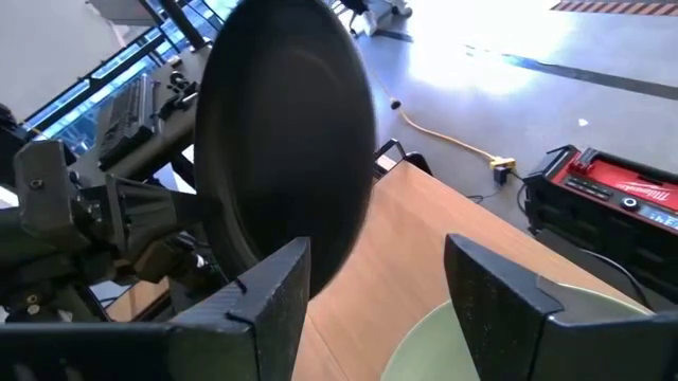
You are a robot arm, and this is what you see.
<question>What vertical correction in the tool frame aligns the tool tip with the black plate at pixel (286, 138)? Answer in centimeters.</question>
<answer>0.7 centimetres up relative to the gripper axis.</answer>
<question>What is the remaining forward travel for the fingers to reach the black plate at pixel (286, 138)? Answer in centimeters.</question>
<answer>Looks like 13.7 centimetres.</answer>
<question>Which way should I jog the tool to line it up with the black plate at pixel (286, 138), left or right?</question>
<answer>Looks like left.</answer>
